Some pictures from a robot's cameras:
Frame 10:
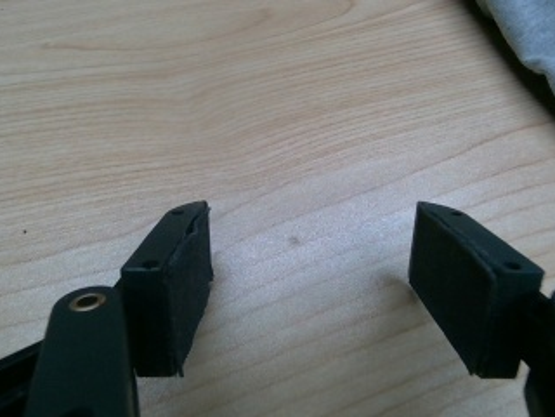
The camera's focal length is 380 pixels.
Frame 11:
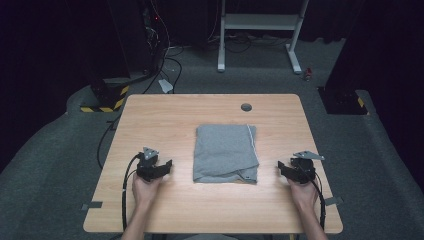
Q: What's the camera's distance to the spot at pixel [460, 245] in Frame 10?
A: Roughly 7.3 centimetres from the viewpoint.
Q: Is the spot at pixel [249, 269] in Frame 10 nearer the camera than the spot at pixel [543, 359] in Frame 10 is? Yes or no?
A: no
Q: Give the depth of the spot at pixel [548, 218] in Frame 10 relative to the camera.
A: I'd estimate 12.3 centimetres.
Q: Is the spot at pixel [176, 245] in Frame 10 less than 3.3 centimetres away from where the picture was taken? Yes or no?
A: no
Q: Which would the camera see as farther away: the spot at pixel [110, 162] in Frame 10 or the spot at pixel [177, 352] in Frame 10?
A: The spot at pixel [110, 162] in Frame 10, I'd say.
